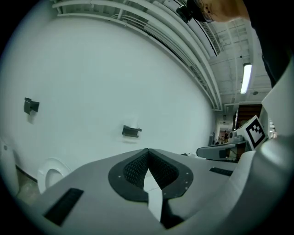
Q1. Can you measure the spot at pixel (174, 118) to the holder at (132, 132), in centimeters?
A1. Roughly 73.7 cm.

Q2. Can you measure the spot at pixel (109, 76) to the spot at pixel (98, 149), in centimeters?
A2. Roughly 74.2 cm.

Q3. Can you measure the spot at pixel (181, 143) to the spot at pixel (177, 94), in centimeters?
A3. Roughly 94.8 cm.

Q4. Can you measure the spot at pixel (176, 77) to the spot at pixel (176, 59), in centimeters?
A4. Roughly 48.3 cm.

